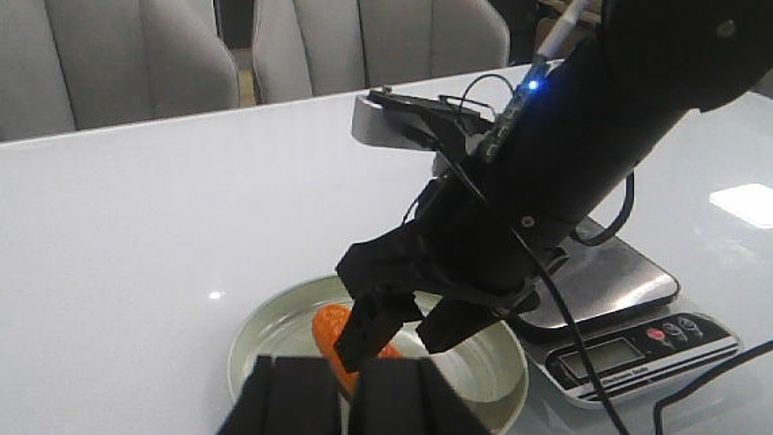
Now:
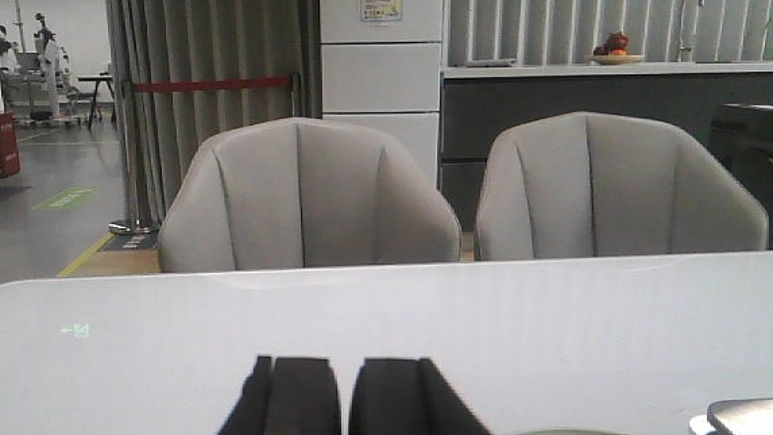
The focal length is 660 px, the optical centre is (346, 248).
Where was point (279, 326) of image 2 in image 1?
[57, 201]
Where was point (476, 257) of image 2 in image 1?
[256, 93]
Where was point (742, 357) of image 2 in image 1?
hidden
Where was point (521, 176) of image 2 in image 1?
[291, 2]
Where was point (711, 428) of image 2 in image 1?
hidden
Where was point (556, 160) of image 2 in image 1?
out of view
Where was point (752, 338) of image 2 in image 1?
hidden
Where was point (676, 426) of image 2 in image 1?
hidden
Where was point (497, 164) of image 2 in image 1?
out of view
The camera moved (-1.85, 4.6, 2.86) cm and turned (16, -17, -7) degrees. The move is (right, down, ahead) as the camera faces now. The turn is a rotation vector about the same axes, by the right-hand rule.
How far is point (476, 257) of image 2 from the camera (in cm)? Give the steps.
In image 1: (256, 93)
Lens distortion: small
Without the rotation = (256, 93) rotated by (-16, 17, 7) degrees = (462, 283)
Parallax in y = 283 − 257 = 26 px
Pixels from centre = 283 − 248 = 35 px
Depth = (focal length × move down − pixels from centre × move ahead) / parallax = (660 × 4.6 − 35 × 2.86) / 26 = (3036 − 100.1) / 26 = 2935.9 / 26 = 112.9 cm
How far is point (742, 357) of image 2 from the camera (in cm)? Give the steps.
In image 1: hidden, so can't triangulate
Depth by eye ≈ 61.6 cm
